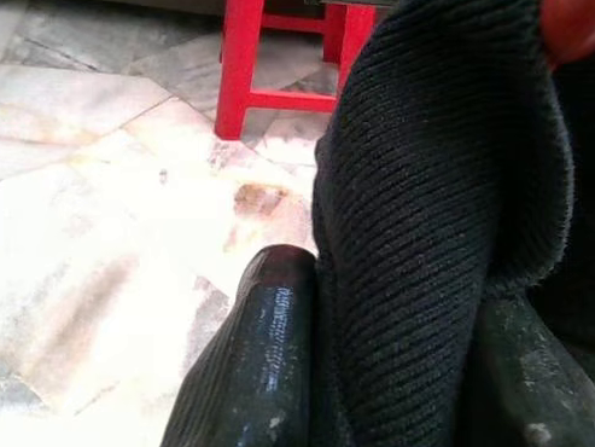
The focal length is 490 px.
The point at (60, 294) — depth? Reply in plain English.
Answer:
Depth: 85.1 centimeters.
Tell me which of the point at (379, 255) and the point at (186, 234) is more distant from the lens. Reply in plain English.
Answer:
Looks like the point at (186, 234).
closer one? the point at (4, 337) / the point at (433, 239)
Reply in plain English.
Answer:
The point at (433, 239), it seems.
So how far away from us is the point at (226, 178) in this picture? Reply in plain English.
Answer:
Its depth is about 106.7 centimeters.
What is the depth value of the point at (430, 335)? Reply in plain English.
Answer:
Its depth is about 6.0 centimeters.
